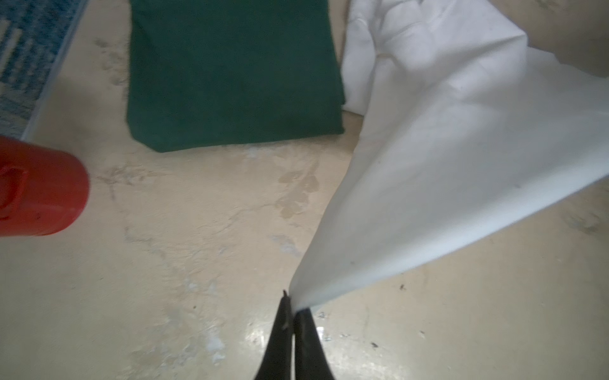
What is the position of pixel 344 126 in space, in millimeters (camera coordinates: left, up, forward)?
(-64, 68, 266)

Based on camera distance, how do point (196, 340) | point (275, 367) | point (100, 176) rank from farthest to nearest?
1. point (100, 176)
2. point (196, 340)
3. point (275, 367)

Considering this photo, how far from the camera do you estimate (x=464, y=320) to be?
23.7 cm

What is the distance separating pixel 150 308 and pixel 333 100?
297 mm

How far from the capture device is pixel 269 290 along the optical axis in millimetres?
237

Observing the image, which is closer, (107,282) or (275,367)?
(275,367)

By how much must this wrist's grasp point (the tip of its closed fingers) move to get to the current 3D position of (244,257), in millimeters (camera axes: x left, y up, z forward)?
(55, -27, 147)

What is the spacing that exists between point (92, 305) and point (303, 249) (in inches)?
9.27

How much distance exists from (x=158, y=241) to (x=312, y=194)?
0.18 metres

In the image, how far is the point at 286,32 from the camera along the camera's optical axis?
25.6 centimetres

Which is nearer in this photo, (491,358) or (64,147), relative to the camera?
(491,358)

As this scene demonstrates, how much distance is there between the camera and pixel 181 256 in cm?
24.0

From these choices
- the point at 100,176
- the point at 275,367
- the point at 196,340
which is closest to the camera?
the point at 275,367

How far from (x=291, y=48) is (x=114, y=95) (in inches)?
8.91

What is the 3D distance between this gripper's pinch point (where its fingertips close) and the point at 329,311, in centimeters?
16.7

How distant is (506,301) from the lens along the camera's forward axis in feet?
0.79

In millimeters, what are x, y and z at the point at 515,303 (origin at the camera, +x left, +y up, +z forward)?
(-252, -127, 241)

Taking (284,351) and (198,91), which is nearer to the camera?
(284,351)

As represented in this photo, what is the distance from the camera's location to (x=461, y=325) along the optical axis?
236 millimetres

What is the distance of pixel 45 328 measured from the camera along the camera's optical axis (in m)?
0.23

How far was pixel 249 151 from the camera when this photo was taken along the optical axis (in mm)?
259

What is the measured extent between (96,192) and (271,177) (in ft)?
0.67

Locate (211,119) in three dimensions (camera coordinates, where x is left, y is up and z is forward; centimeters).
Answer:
(9.0, 6.6, 23.4)

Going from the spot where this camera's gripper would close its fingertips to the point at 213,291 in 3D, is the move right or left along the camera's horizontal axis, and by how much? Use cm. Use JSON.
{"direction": "left", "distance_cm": 8.7}

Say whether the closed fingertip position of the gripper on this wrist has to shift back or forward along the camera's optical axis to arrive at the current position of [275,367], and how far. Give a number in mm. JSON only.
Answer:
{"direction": "back", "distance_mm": 35}

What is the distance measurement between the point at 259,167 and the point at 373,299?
0.19 meters

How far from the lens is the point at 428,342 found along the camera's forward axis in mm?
233
